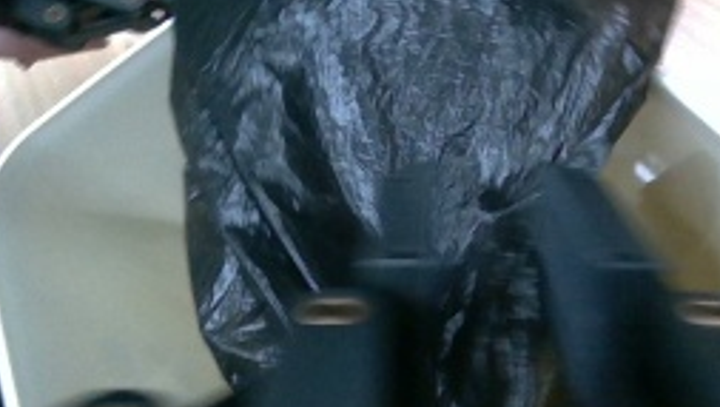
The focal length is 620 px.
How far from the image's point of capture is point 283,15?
0.457 feet

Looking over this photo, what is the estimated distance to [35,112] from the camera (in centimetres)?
43.9

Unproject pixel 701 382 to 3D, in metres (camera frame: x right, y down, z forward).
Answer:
(0.037, 0.019, 0.063)

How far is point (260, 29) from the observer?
14.1 centimetres

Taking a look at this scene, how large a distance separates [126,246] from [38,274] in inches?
1.62

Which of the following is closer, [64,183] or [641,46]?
[641,46]

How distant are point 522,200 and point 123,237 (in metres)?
0.16

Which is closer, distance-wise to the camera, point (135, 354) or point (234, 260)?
point (234, 260)

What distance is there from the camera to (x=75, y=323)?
18.8 centimetres

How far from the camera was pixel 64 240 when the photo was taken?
0.21 metres

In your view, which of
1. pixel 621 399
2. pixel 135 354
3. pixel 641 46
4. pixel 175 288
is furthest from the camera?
pixel 175 288

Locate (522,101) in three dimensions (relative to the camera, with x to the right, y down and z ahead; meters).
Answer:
(0.031, -0.020, 0.116)

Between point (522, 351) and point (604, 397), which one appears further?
point (522, 351)

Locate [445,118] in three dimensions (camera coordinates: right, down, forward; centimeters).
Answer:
(1.6, -1.6, 11.7)

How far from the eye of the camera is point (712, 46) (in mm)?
270

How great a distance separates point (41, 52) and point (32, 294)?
9.3cm

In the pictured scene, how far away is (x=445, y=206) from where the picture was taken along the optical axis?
0.11m

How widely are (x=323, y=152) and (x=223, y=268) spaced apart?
3.2 centimetres

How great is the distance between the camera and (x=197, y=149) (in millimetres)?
142

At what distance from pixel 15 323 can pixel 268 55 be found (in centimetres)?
9.6

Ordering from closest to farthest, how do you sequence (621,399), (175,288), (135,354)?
(621,399) < (135,354) < (175,288)

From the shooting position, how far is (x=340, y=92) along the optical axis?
0.13 m

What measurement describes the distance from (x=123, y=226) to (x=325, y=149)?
131mm
